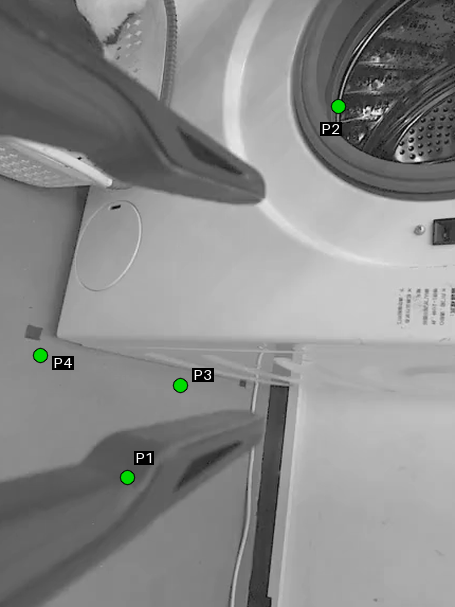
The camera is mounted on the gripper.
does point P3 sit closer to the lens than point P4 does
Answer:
No.
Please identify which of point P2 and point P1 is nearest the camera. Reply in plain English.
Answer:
In this photo, of point P2 and point P1, the one closer to the camera is point P1.
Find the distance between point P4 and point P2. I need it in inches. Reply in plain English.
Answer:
Point P4 and point P2 sit about 18.2 inches from each other.
